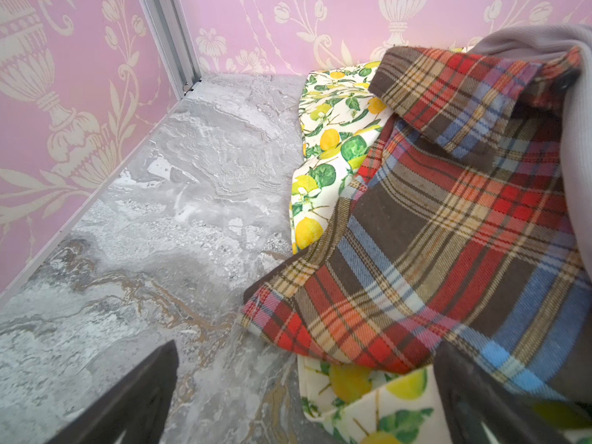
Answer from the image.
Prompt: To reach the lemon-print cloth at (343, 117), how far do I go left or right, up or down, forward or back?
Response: 3.8 centimetres to the right, 4.6 centimetres up, 19.0 centimetres forward

